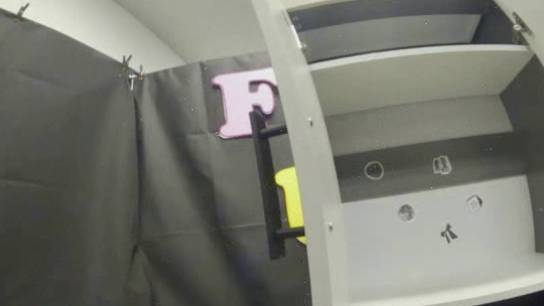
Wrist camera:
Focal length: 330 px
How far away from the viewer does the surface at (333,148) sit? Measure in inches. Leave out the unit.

31.0

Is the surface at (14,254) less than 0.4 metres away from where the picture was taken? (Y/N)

N.

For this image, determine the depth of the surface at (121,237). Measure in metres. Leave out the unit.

0.975

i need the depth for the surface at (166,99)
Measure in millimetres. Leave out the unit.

1279

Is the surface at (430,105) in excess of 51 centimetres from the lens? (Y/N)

Y.

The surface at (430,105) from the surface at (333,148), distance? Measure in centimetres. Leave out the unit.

28.3

